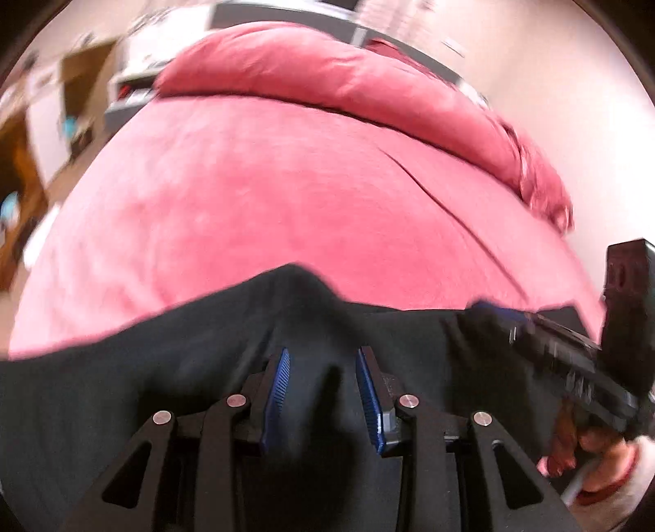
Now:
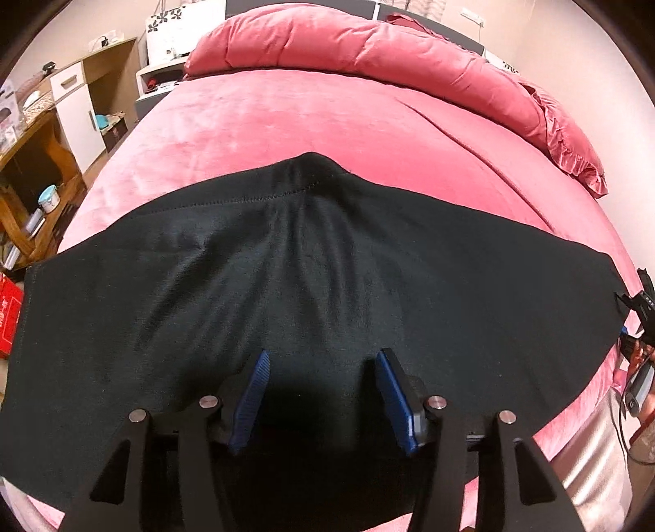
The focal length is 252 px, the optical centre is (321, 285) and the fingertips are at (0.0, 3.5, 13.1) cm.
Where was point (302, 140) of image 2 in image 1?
[280, 218]
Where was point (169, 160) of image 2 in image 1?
[128, 228]
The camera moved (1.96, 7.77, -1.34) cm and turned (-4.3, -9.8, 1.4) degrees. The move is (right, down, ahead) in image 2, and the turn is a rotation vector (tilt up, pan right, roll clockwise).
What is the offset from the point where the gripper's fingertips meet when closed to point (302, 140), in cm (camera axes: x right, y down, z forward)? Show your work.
Same point in image 1: (280, 218)
Lens distortion: too large to triangulate
Estimated depth ≈ 24.6 cm
Right of the camera ≈ -2.1 cm
Down from the camera ≈ -16.1 cm
From the fingertips = (right, down, depth) − fingertips = (-2.1, -16.1, 24.6) − (0.0, 3.5, 13.1) = (-2.1, -19.6, 11.5) cm
Between the fingers? no
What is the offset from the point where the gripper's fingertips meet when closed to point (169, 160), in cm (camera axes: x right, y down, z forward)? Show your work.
Same point in image 1: (128, 228)
Lens distortion: too large to triangulate
Estimated depth ≈ 22.1 cm
Right of the camera ≈ -17.2 cm
Down from the camera ≈ -14.2 cm
From the fingertips = (right, down, depth) − fingertips = (-17.2, -14.2, 22.1) − (0.0, 3.5, 13.1) = (-17.2, -17.7, 9.0) cm
Between the fingers? no
